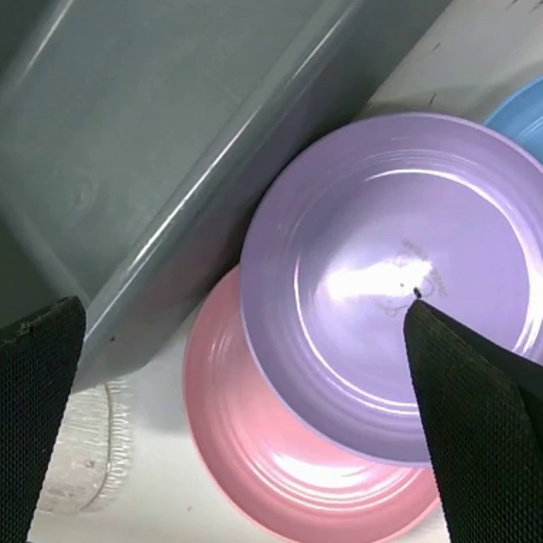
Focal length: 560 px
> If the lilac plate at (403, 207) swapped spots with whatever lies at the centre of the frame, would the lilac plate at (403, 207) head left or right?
left
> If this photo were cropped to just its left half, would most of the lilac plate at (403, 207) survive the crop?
no
